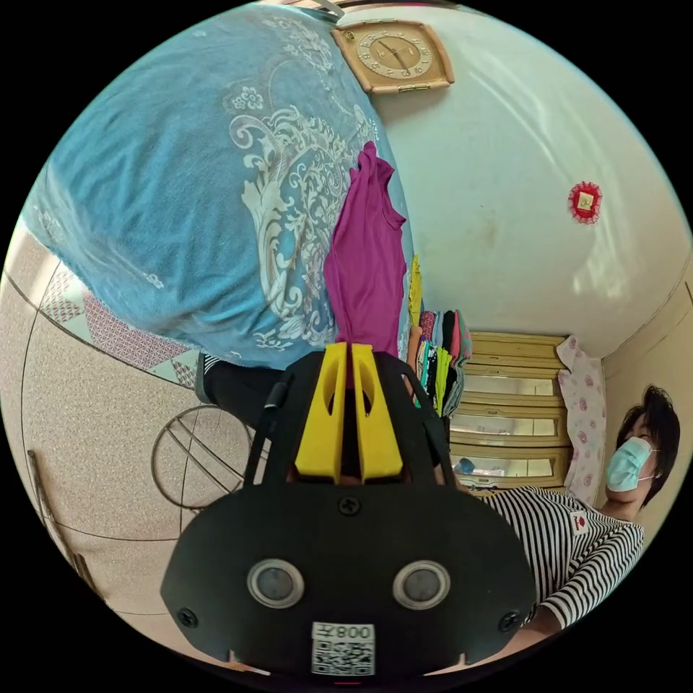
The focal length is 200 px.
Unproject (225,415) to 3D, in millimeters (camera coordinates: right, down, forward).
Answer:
(-662, 331, 948)

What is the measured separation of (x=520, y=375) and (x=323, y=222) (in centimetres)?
284.0

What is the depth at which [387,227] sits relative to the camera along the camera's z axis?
0.764m

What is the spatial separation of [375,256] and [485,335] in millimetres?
2480

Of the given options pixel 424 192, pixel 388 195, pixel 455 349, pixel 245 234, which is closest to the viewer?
pixel 245 234

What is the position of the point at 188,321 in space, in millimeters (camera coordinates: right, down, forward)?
(-219, -44, 225)

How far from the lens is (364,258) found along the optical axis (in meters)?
0.541

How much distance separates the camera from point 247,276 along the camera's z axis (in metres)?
0.215

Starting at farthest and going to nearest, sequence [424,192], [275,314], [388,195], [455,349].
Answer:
1. [455,349]
2. [424,192]
3. [388,195]
4. [275,314]

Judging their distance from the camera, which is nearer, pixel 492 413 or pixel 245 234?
pixel 245 234

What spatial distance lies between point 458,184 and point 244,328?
151.5 cm

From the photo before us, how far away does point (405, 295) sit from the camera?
3.828ft

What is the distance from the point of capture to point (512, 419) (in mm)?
1958

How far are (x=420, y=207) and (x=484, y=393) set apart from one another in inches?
86.26

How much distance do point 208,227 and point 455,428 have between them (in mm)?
2764

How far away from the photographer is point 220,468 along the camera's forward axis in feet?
2.912

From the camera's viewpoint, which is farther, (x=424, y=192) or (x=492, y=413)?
(x=492, y=413)

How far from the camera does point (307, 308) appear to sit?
0.319m

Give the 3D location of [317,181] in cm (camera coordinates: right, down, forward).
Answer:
(-6.0, -33.7, 31.1)

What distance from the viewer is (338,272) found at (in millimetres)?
389

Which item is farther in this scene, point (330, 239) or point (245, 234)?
point (330, 239)

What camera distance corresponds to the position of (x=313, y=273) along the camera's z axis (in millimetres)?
336

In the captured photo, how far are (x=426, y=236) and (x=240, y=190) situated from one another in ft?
5.366
